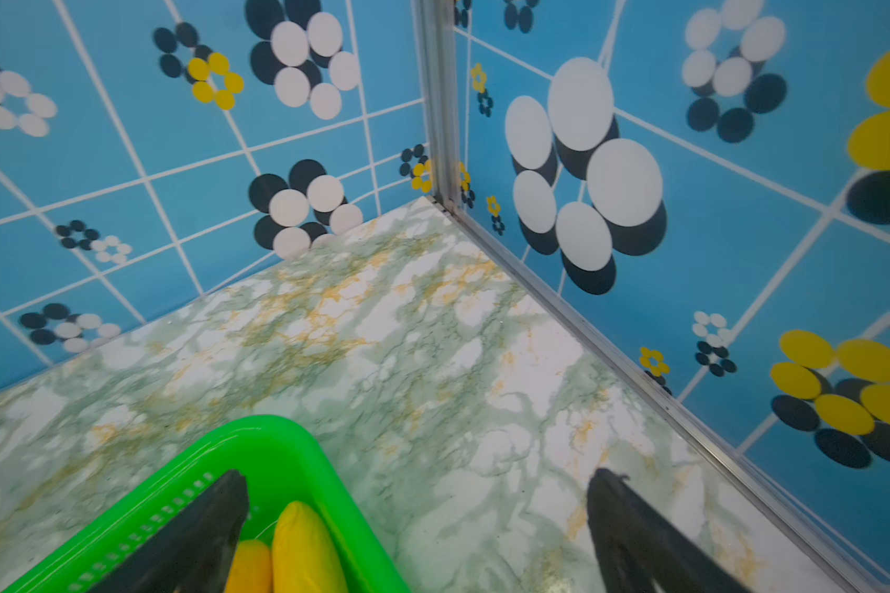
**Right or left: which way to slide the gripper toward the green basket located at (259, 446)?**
I'd say left.

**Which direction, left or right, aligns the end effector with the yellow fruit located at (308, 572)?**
Left!

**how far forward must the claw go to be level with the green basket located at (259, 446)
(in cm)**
It's 11.8 cm.

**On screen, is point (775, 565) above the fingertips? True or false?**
False.

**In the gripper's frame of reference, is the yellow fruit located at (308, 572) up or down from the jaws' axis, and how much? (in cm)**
The gripper should go 17.6 cm down.

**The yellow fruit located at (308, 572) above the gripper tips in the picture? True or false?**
False.

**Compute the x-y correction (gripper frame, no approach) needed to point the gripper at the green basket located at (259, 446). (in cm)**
Shift 11.1 cm left and 12.5 cm down.

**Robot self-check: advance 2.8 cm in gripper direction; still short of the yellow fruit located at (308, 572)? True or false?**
True

